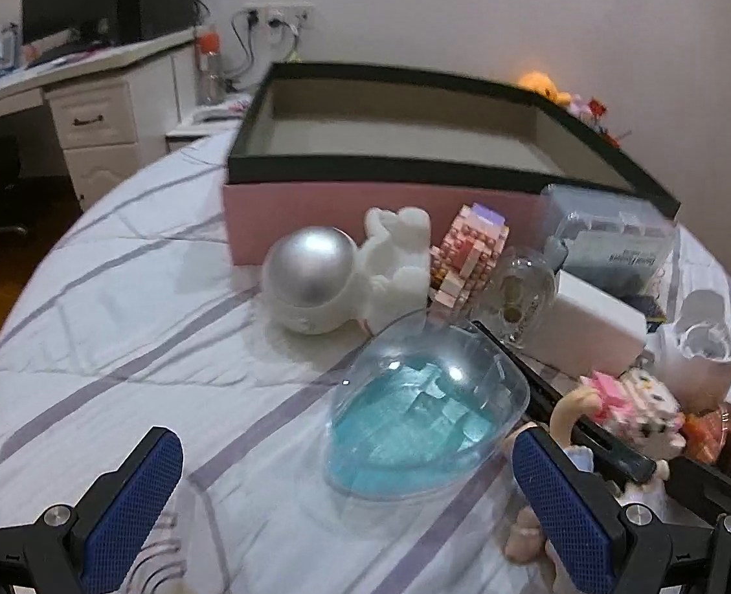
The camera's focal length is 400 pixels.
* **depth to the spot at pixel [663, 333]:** 156 millimeters.
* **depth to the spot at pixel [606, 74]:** 1075 millimeters.
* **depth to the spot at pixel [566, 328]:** 154 millimeters.
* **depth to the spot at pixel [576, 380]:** 164 millimeters.
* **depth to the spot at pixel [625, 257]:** 180 millimeters.
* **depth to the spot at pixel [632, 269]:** 187 millimeters.
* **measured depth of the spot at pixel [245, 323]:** 167 millimeters.
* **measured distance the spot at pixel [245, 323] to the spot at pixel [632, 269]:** 204 millimeters.
